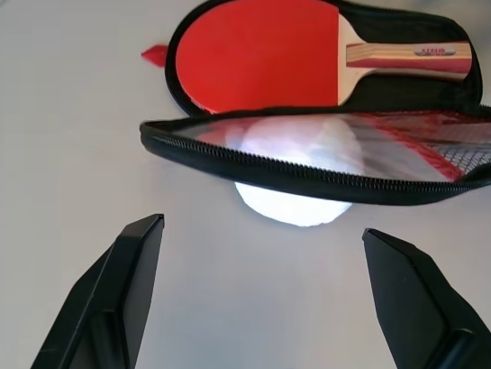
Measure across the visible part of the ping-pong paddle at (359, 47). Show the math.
Real size ≈ 25.4 cm
Edge pixels: (176, 58), (467, 42)
Apparent size = √((467 - 176)² + (58 - 42)²) = 291 px
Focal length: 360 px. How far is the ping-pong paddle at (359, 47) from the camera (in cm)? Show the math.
Depth = focal length · real size / apparent size = 360 · 25.4 / 291 = 31.4 cm
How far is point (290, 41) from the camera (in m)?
0.321
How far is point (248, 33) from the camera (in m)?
0.333
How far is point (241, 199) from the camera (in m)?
0.285
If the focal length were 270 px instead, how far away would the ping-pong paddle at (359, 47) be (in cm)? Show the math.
Depth = focal length · real size / apparent size = 270 · 25.4 / 291 = 23.6 cm
